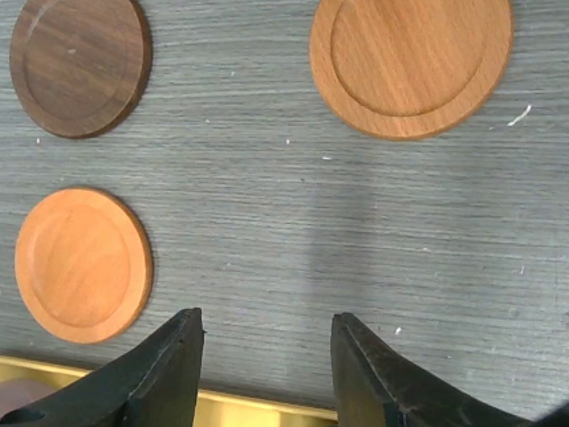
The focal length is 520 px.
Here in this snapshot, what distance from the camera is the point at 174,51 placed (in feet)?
0.93

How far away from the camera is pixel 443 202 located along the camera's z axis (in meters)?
0.24

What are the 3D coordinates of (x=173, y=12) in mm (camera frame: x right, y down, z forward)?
(-59, -105, 282)

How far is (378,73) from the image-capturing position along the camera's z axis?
24.7 cm

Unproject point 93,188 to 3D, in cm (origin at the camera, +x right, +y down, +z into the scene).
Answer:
(-10.8, -1.4, 29.5)

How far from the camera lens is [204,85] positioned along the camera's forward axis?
27.7 cm

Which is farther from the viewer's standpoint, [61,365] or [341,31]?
[61,365]

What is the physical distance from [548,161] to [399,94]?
7.2 centimetres

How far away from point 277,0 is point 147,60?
7.5 cm

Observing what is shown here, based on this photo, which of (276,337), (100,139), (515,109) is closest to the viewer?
(515,109)

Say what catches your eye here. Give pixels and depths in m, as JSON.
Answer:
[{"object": "larger orange-brown wooden coaster", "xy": [409, 36], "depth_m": 0.244}]

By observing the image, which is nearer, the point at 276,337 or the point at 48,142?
the point at 276,337

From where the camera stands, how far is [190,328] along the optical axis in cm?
12.6

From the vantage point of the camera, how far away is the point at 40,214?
29.8 centimetres

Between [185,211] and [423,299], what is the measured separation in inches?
5.16

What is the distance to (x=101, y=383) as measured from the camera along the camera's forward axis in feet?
0.29

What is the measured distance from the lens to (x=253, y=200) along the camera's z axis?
0.27 meters

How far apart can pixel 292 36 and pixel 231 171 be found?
0.239 ft
